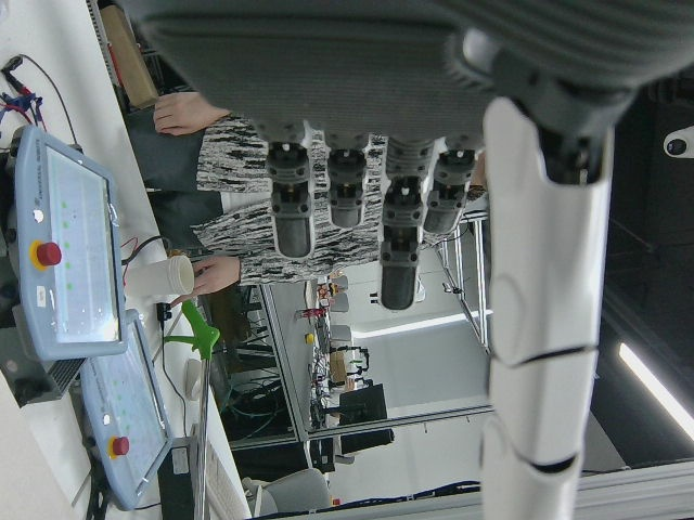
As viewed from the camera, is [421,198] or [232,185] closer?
[421,198]

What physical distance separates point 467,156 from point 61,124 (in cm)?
90.3

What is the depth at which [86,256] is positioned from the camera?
2.375ft

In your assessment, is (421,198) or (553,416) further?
(421,198)

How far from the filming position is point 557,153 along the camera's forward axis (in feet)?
0.23

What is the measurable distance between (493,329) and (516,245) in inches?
0.87

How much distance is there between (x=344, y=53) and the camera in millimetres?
76

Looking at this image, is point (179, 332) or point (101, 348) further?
point (179, 332)

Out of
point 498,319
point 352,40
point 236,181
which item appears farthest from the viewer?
point 236,181

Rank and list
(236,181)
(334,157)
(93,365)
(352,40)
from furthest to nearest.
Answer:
1. (236,181)
2. (93,365)
3. (334,157)
4. (352,40)

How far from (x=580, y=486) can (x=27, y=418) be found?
2.398ft

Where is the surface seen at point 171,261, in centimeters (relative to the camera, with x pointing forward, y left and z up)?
(99.1, 35.0, -0.7)

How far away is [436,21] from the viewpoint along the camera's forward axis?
0.233 ft

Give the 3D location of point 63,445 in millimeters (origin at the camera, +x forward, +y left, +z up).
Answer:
(754, 430, -284)

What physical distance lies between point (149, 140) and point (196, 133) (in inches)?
4.54

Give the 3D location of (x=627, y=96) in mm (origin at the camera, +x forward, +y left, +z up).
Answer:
(65, -36, 21)

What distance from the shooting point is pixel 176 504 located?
1.04 metres

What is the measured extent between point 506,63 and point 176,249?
1307 mm

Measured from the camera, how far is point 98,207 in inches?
30.63

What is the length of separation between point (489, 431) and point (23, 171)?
67.2 centimetres

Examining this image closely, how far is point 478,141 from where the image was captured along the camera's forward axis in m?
0.17

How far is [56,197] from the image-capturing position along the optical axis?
2.208 feet

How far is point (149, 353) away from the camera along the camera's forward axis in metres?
1.00
